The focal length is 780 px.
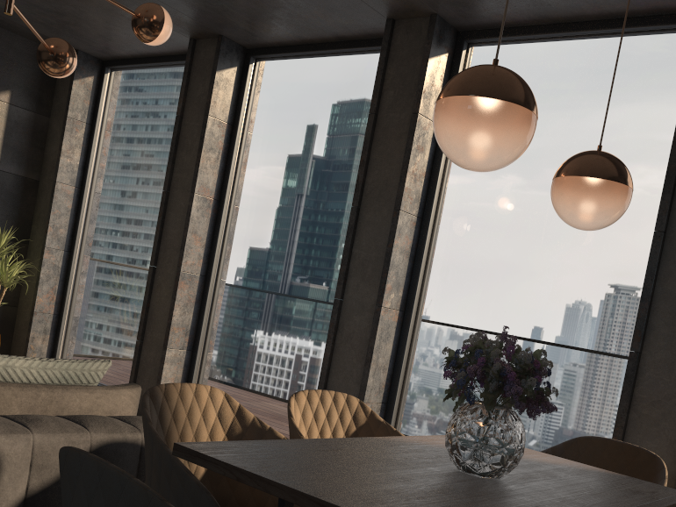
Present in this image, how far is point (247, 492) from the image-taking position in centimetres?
234

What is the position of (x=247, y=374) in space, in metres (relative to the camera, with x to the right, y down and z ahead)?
(-0.68, 0.90, 5.76)

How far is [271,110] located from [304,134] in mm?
419

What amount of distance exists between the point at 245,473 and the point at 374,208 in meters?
3.47

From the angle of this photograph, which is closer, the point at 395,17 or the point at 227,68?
the point at 395,17

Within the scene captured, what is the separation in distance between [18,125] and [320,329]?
3.73 metres

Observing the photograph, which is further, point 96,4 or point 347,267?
point 96,4

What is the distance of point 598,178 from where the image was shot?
2.27m

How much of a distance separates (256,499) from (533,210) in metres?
2.82

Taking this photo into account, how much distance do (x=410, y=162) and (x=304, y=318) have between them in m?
1.40

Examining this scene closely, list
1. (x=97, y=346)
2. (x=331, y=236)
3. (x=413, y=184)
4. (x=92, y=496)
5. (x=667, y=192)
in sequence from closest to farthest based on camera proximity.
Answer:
(x=92, y=496) → (x=667, y=192) → (x=413, y=184) → (x=331, y=236) → (x=97, y=346)

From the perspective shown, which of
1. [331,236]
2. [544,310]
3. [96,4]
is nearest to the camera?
[544,310]

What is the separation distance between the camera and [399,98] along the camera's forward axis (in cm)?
498

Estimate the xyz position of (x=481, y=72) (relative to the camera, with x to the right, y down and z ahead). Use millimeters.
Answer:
(317, -396, 1762)

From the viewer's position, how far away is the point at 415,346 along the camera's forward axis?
4901mm

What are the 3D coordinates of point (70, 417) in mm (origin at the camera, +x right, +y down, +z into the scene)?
(-937, 575, 2686)

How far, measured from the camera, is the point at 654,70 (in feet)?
14.1

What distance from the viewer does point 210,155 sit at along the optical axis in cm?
609

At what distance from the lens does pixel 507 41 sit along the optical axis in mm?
4886

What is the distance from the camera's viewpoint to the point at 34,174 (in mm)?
7405

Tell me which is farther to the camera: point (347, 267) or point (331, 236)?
point (331, 236)

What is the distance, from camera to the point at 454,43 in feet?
16.6

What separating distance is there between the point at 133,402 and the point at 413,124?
2606 millimetres
